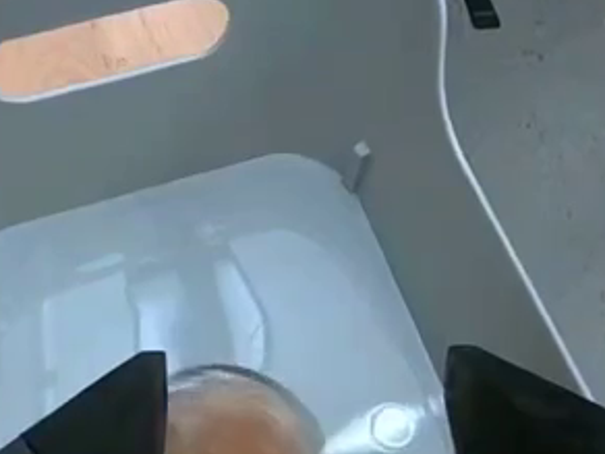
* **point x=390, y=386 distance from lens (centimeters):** 18.2
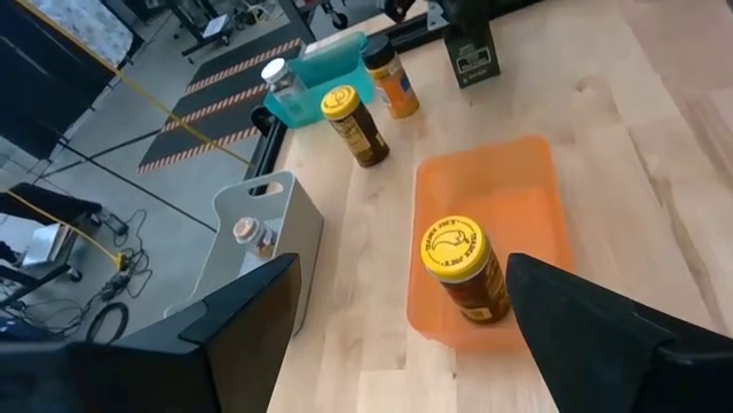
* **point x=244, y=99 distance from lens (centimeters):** 290.3
